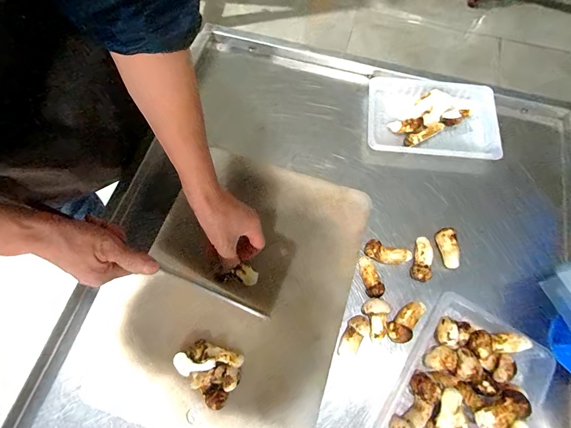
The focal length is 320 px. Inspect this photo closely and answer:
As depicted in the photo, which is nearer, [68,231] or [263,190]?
[68,231]

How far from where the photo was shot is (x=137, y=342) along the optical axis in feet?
1.314

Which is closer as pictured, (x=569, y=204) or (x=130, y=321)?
(x=130, y=321)

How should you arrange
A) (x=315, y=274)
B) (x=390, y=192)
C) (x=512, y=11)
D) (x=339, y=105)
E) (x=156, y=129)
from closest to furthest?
(x=156, y=129)
(x=315, y=274)
(x=390, y=192)
(x=339, y=105)
(x=512, y=11)

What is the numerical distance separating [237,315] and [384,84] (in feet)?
1.509

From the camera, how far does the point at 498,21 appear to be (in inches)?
53.10

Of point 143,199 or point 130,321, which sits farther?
point 143,199

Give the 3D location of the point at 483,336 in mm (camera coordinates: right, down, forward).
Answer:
(239, 148, 381)

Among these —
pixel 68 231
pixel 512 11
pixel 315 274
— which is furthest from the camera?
pixel 512 11

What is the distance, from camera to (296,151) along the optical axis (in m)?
0.539

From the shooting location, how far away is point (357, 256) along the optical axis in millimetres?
456

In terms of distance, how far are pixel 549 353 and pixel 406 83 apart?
0.453 metres

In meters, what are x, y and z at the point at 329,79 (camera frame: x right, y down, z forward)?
(0.082, -0.250, 0.587)

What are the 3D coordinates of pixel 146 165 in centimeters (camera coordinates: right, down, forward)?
(-21.3, -7.4, 48.4)

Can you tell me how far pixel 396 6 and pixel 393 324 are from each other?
1.521 meters

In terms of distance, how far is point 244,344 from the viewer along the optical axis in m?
0.411

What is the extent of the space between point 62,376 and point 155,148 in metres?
0.327

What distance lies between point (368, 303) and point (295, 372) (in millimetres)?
128

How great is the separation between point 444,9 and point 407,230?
1.391 m

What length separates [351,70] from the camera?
0.581 m

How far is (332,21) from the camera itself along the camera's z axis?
1386 mm

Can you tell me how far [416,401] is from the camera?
0.386 meters

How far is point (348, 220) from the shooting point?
47.6 centimetres
